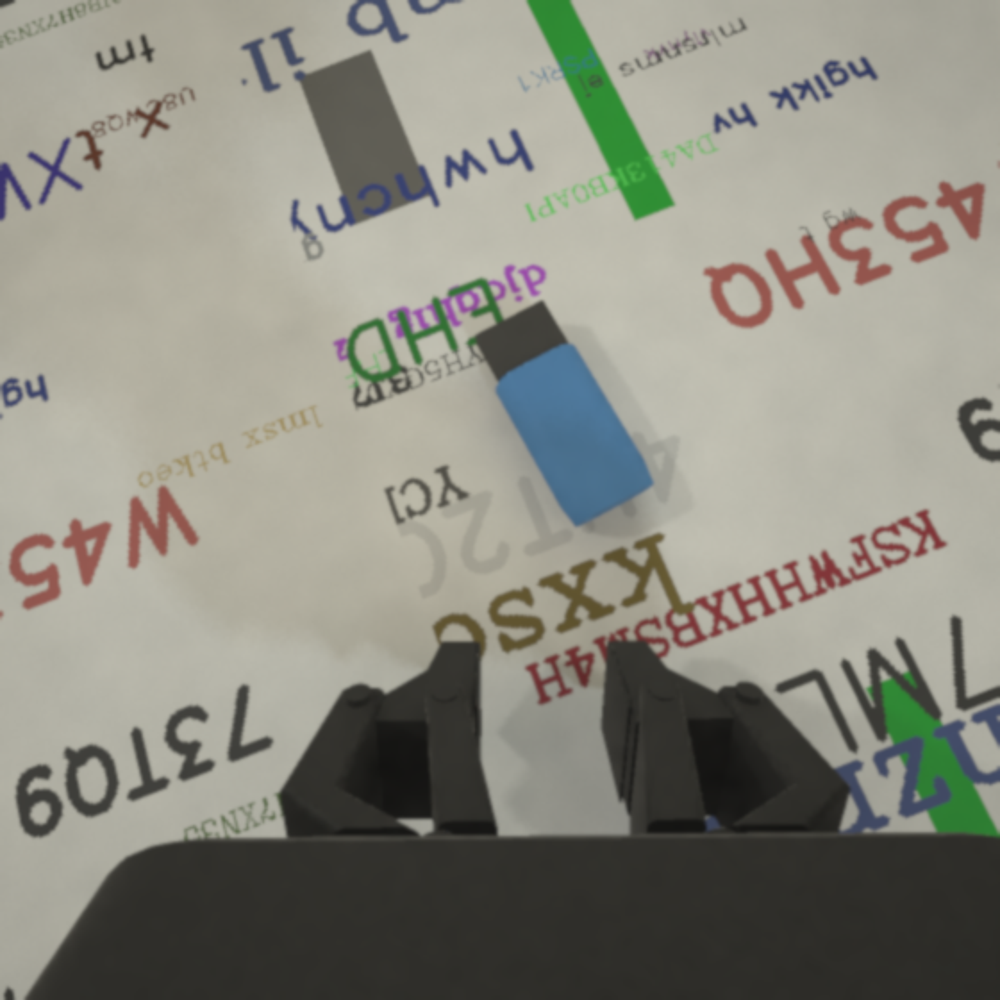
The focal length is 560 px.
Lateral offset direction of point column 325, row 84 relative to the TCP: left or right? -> Left
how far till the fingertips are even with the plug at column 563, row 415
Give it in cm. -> 3.1 cm
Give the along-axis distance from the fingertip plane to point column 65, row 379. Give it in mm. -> 60 mm
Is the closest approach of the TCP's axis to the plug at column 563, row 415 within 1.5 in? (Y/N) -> N
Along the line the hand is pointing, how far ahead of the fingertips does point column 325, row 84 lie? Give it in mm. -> 102 mm
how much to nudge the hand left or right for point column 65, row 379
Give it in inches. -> 5.1 in left
